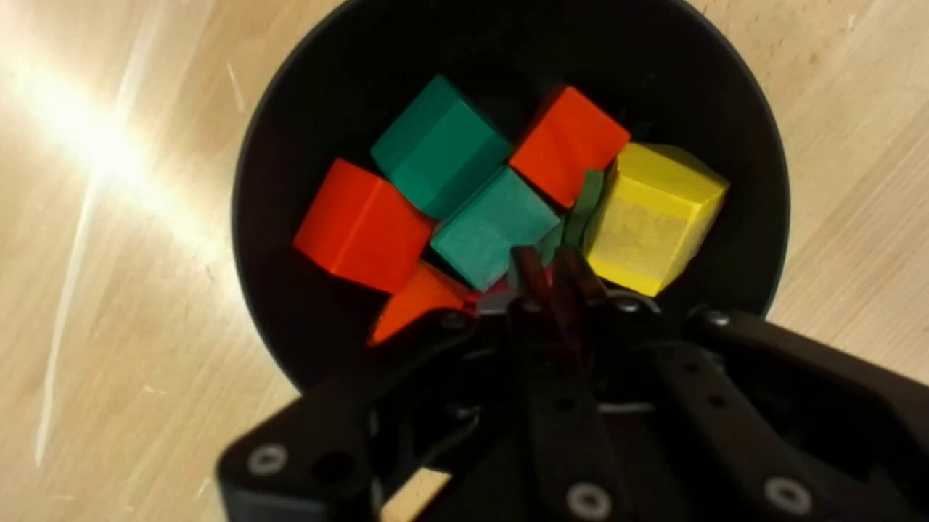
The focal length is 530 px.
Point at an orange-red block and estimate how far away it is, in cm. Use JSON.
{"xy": [363, 236], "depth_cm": 18.4}
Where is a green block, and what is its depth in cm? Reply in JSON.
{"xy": [440, 151], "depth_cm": 17.9}
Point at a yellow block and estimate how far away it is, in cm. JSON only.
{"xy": [649, 225], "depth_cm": 16.8}
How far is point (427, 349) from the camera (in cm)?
10.9
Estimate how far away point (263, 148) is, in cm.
16.0
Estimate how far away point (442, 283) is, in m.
0.205
